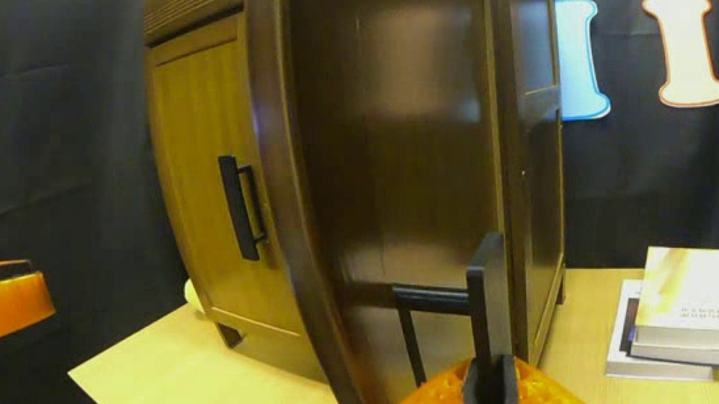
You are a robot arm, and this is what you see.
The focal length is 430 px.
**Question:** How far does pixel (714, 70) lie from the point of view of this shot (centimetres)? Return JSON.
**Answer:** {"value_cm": 61.2}

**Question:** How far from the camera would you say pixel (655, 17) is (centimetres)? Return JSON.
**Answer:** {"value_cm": 64.9}

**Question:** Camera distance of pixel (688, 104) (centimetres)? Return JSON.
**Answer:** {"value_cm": 64.6}

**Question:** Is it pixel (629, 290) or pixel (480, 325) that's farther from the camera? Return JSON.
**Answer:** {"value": "pixel (629, 290)"}

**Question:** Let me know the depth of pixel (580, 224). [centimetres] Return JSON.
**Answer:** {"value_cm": 81.5}

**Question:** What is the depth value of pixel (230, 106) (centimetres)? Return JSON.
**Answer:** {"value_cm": 47.8}

